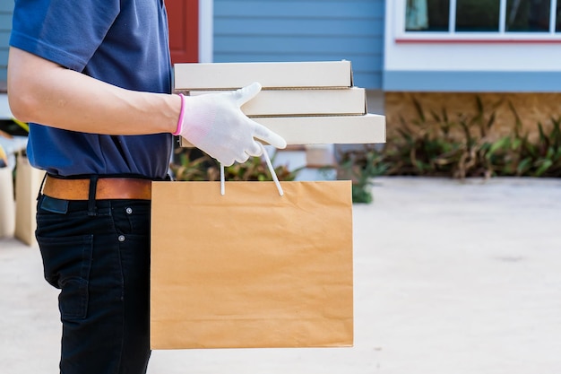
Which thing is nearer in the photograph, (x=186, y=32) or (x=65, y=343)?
(x=65, y=343)

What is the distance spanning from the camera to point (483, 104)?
9891 millimetres

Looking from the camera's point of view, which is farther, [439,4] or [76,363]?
[439,4]

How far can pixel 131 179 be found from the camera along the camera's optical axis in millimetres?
1687

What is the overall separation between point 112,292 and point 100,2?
21.1 inches

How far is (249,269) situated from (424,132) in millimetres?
8127

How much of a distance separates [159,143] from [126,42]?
0.72ft

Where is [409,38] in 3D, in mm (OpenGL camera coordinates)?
(1334, 1544, -9094)

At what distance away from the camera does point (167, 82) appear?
1.77 meters

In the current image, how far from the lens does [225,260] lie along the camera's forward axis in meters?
1.62

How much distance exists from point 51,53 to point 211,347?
60 cm

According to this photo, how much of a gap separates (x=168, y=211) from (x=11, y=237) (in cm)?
463

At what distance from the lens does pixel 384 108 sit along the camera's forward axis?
31.8 ft

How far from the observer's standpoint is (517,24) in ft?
31.2

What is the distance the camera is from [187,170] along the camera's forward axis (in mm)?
7289

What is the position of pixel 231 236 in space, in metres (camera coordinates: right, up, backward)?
(-0.09, -0.09, -1.61)

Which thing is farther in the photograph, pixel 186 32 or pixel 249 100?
pixel 186 32

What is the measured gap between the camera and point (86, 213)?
165cm

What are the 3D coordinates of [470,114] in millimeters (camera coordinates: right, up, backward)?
(2156, 822, -9922)

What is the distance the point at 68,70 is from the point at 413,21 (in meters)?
8.27

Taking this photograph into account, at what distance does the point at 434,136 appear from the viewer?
9.76 m
